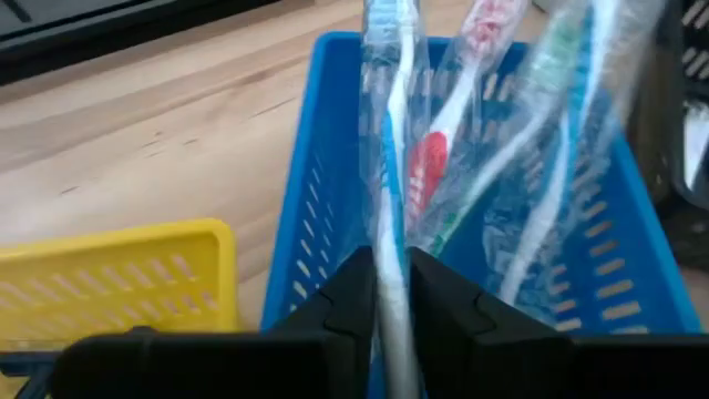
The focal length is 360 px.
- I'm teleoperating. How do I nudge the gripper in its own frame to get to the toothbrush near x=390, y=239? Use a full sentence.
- The end effector reaches the toothbrush near x=390, y=239 with its fingertips after moving 0.1 in to the left, 0.6 in up and 0.6 in back.
